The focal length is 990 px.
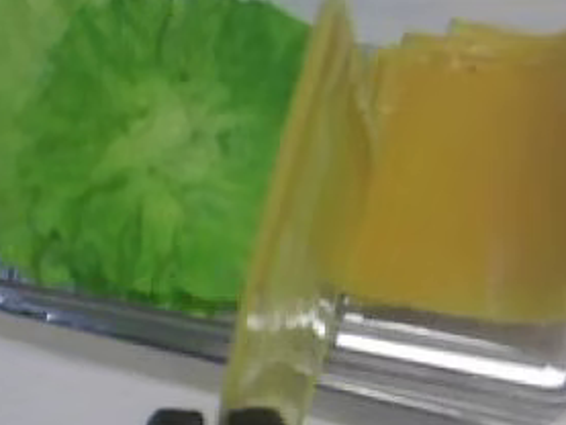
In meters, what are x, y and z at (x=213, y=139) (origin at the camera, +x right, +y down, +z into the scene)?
(-0.024, -0.025, 0.340)

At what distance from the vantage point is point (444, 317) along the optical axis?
308mm

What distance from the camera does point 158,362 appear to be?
35.4 cm

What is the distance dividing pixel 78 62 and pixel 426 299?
0.138 metres

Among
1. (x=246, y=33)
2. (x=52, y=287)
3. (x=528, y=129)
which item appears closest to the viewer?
(x=528, y=129)

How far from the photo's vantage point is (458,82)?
0.323 m

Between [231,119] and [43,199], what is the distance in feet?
0.228

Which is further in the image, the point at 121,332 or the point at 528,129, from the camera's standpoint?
the point at 121,332

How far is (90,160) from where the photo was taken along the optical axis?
0.329 metres

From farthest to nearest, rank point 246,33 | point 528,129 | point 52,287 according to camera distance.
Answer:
point 246,33, point 52,287, point 528,129

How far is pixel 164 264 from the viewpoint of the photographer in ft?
1.054

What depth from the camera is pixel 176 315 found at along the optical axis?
0.319 meters

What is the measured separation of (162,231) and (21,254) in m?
0.046

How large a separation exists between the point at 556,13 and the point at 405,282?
4.65 inches

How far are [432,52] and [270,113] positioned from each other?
56mm

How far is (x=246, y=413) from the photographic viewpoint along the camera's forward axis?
0.380 ft

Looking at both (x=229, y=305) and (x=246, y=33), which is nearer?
(x=229, y=305)

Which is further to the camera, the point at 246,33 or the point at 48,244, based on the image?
the point at 246,33

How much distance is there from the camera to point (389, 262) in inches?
12.15

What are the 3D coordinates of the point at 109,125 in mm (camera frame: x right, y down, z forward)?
(-58, -29, 334)

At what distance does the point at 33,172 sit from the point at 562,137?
0.530 feet

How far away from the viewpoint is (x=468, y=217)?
0.990ft

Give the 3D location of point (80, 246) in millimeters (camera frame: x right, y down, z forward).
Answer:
(-66, 11, 321)
